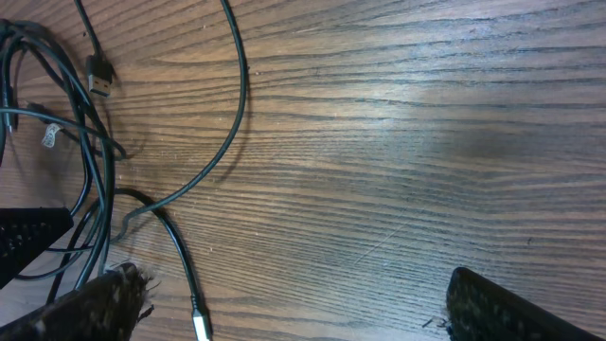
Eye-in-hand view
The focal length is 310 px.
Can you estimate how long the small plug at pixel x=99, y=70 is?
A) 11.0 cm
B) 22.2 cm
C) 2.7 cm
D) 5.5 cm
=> C)
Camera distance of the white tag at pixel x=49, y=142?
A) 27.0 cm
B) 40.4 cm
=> A)
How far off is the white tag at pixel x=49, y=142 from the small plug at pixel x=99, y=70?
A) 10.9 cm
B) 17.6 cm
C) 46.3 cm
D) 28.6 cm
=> A)
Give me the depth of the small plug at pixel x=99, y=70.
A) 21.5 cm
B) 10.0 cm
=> A)
